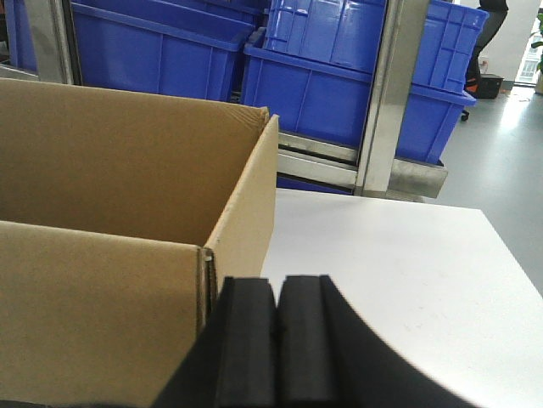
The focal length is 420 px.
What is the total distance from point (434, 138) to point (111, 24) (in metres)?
0.700

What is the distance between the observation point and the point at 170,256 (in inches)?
7.68

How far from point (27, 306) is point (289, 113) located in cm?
70.8

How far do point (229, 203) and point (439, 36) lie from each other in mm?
724

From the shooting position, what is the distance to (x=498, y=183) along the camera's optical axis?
2.691 metres

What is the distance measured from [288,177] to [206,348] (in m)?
0.812

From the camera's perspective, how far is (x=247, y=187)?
282 millimetres

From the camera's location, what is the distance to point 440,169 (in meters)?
0.889

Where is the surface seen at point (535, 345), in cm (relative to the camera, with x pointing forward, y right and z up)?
(53.1, 33.3, -19.6)

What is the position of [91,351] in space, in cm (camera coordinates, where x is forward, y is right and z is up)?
(23.2, -9.8, -8.8)

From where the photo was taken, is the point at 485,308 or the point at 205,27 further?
the point at 205,27

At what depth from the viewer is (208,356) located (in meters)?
0.080

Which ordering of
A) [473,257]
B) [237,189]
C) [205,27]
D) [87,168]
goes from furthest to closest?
[205,27]
[473,257]
[87,168]
[237,189]

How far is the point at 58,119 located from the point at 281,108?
0.479m

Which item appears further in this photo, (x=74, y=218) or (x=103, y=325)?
(x=74, y=218)

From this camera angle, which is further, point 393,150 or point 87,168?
point 393,150

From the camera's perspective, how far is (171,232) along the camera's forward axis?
1.742 feet

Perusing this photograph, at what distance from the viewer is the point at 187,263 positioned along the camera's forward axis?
7.70 inches

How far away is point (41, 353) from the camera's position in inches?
9.51

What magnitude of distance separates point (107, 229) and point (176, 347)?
0.353m

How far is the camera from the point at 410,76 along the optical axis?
2.538 feet

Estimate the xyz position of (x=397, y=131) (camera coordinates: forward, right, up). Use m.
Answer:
(0.816, 0.245, 0.114)

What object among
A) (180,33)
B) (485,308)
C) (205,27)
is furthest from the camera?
(205,27)
